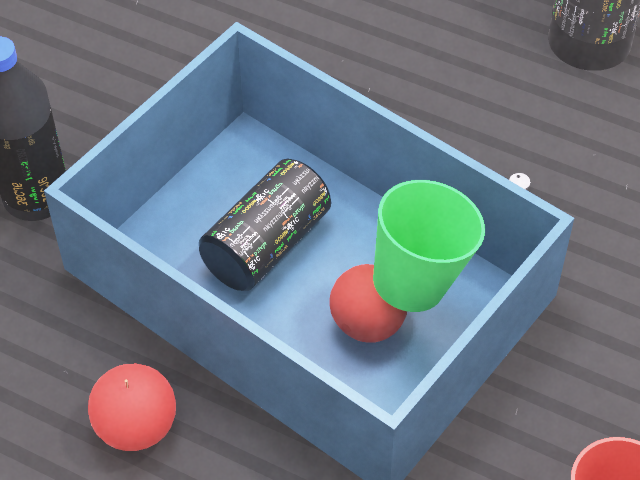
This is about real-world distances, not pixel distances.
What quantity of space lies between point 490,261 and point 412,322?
10.1 cm

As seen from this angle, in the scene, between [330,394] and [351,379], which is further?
[351,379]

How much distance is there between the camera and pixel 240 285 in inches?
51.14

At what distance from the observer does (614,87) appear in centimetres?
147.0

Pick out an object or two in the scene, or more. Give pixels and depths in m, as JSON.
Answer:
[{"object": "cup", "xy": [427, 234], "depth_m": 1.246}]

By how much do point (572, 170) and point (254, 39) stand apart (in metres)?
0.339

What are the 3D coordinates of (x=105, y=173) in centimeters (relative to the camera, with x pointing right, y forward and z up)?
(-19.5, 129.3, 6.0)

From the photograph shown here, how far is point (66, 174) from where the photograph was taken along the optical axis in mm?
1252

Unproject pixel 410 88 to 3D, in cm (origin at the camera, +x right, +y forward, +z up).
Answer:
(9.4, 147.0, 15.7)

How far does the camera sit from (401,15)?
1.532 meters

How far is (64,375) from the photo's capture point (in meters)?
1.271

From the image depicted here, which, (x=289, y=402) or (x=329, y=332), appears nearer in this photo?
(x=289, y=402)

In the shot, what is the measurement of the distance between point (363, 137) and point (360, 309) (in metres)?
0.186

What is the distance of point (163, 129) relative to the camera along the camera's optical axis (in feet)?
4.385

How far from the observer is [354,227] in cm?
136.3

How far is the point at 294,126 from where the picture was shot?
1403 millimetres

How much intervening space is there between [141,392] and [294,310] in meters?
0.186

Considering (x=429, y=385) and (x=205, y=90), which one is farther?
(x=205, y=90)
